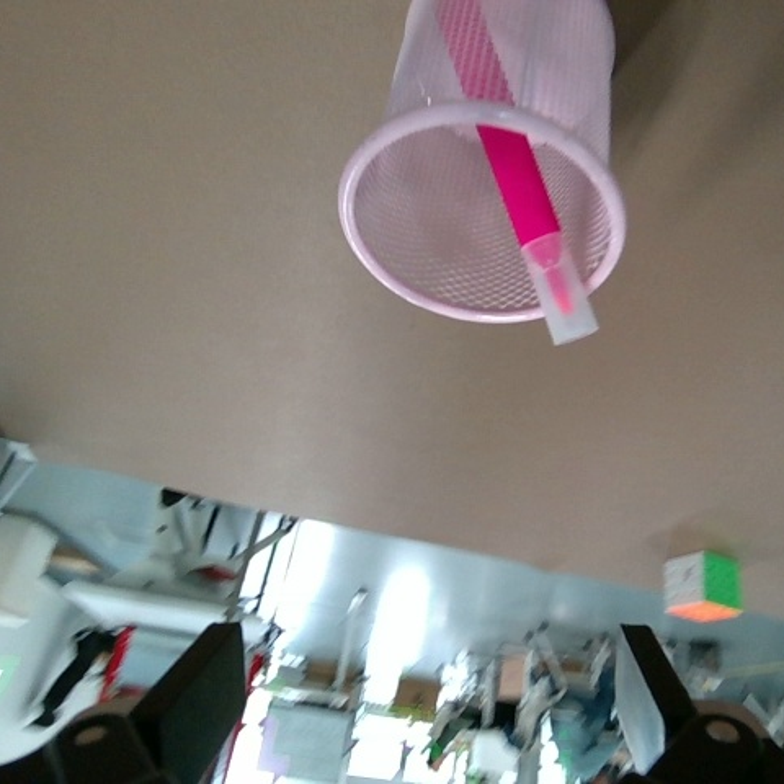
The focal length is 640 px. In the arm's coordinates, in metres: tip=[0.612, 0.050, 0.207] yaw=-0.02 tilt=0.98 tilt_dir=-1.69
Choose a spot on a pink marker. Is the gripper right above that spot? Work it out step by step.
Pink marker: pixel (518, 182)
Going straight down, the gripper lands at: (511, 121)
Offset right in the picture: about 0.008 m
Offset up in the picture: about 0.038 m, after correcting for the viewing angle (in raw pixels, the point is below the landing spot)
Picture right, in the arm's axes = (cos(yaw), sin(yaw)) = (cos(-0.02), sin(-0.02)) = (1.000, -0.020)
Picture up, in the arm's axes = (-sin(yaw), cos(yaw)) = (0.020, 1.000)
Move = offset right * picture right + offset up * picture up = 0.008 * (1.000, -0.020) + 0.038 * (0.020, 1.000) = (0.009, 0.038) m
New position = tip + move = (0.612, 0.050) + (0.009, 0.038) = (0.621, 0.088) m
Distance to move = sqrt(0.009^2 + 0.038^2) = 0.039 m
Lined up (within 0.02 m)? 0.039 >= 0.02, so no
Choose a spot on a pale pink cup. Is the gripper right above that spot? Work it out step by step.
Pale pink cup: pixel (469, 196)
Going straight down, the gripper lands at: (511, 121)
Offset right in the picture: about -0.012 m
Offset up in the picture: about -0.001 m
Picture right, in the arm's axes = (cos(yaw), sin(yaw)) = (cos(-0.02), sin(-0.02)) = (1.000, -0.020)
Picture up, in the arm's axes = (-sin(yaw), cos(yaw)) = (0.020, 1.000)
Move = offset right * picture right + offset up * picture up = -0.012 * (1.000, -0.020) + (-0.001) * (0.020, 1.000) = (-0.012, -0.001) m
New position = tip + move = (0.612, 0.050) + (-0.012, -0.001) = (0.600, 0.049) m
Distance to move = sqrt((-0.012)^2 + (-0.001)^2) = 0.012 m
Lined up (within 0.02 m)? 0.012 < 0.02, so yes
